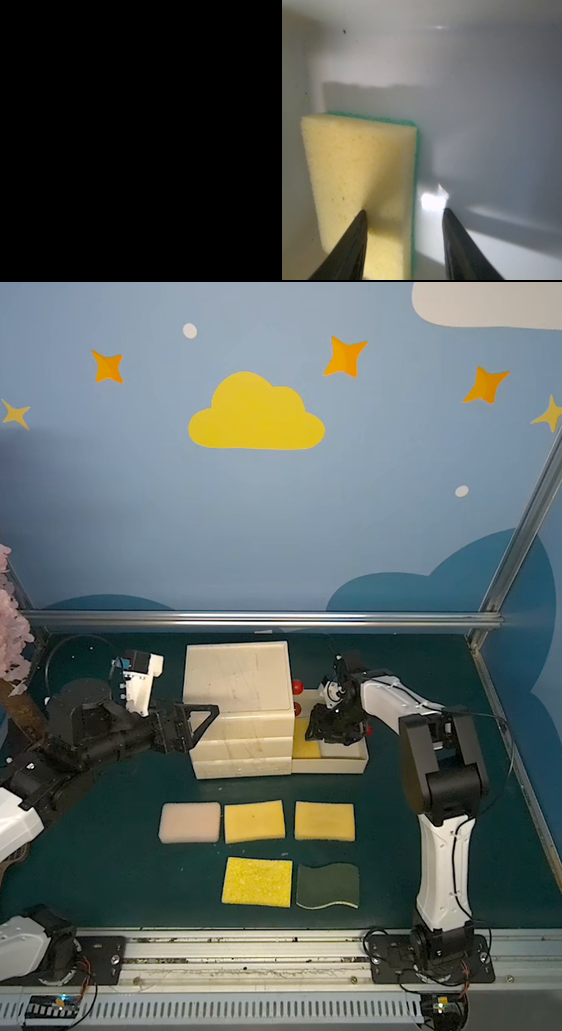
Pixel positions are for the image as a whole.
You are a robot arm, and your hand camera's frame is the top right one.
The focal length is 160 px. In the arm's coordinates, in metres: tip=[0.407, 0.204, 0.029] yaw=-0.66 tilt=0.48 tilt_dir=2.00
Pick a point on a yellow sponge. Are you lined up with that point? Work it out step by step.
Yellow sponge: at (358, 169)
Spot straight below the gripper: (402, 221)
Gap right in the picture ≈ -0.020 m
Gap up in the picture ≈ 0.032 m
Picture right, in the arm's axes = (cos(yaw), sin(yaw)) = (cos(-0.66), sin(-0.66)) = (0.790, -0.613)
Picture up, in the arm's axes = (-sin(yaw), cos(yaw)) = (0.613, 0.790)
Move = gap right × picture right + gap up × picture up = -0.020 × (0.790, -0.613) + 0.032 × (0.613, 0.790) = (0.004, 0.038) m
New position = tip + move = (0.407, 0.204) + (0.004, 0.038) = (0.411, 0.242) m
Distance to move = √(0.004² + 0.038²) = 0.038 m
Lined up (within 0.02 m)? 0.038 ≥ 0.02, so no
